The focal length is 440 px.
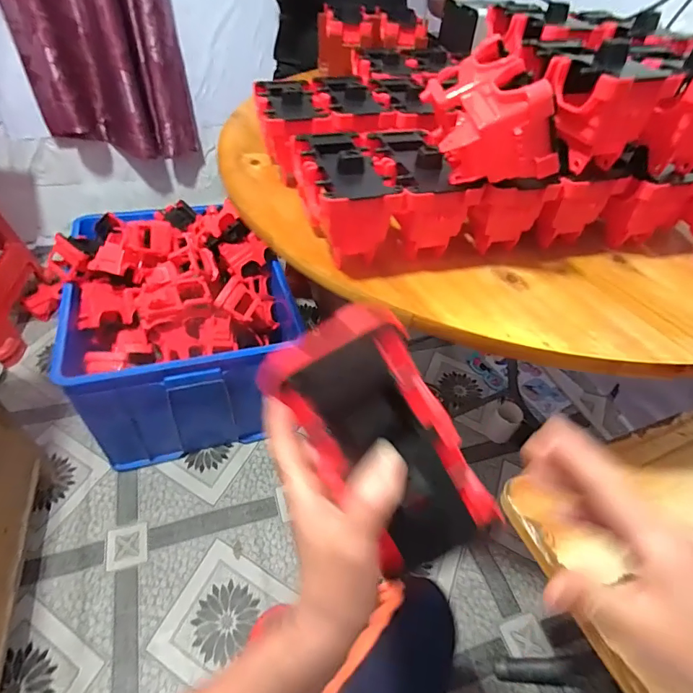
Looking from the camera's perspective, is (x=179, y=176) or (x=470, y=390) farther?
(x=179, y=176)

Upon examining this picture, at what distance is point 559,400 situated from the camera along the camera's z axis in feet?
4.021

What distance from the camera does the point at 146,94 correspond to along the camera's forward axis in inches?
50.04

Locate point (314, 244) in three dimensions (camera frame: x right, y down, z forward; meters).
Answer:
(-0.036, -0.115, 0.489)

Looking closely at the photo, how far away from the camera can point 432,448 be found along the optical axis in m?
0.250

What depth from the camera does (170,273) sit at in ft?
3.119

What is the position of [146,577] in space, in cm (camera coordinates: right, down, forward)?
(-40.7, 47.0, 88.7)

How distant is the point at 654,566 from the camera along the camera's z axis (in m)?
0.209

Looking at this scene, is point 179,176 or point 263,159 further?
point 179,176

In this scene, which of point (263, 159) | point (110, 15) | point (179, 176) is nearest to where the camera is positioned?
point (263, 159)

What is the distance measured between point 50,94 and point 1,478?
1.035 meters

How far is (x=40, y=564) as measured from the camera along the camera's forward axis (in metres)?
0.891

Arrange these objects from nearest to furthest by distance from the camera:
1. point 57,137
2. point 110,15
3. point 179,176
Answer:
point 110,15
point 57,137
point 179,176

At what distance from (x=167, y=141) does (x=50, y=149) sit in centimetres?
35.5

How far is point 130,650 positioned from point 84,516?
30.1 cm

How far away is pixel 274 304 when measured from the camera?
41.77 inches

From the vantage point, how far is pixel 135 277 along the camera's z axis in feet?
3.282

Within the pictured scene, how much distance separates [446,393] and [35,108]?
1491 millimetres

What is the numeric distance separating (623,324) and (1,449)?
99.5cm

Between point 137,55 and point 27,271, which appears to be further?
point 27,271

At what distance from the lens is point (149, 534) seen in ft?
3.109

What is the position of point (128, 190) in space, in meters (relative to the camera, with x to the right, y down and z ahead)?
(-0.763, -0.544, 1.526)

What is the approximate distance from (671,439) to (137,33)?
4.928ft
